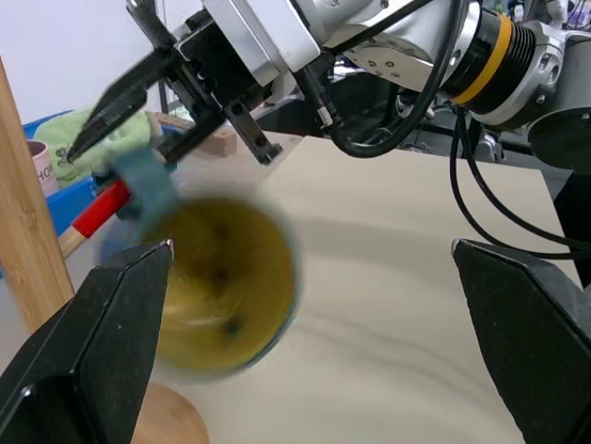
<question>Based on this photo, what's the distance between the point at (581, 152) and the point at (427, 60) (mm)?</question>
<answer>It comes to 119 millimetres.</answer>
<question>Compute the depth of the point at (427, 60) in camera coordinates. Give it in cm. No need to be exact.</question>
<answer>About 25 centimetres from the camera.</answer>
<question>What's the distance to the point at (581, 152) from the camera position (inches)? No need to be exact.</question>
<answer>Roughly 11 inches from the viewpoint.</answer>
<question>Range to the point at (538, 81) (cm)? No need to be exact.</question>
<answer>I'd estimate 26 centimetres.</answer>
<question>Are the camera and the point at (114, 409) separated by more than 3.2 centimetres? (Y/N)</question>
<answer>Y</answer>
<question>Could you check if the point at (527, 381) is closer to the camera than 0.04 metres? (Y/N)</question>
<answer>N</answer>
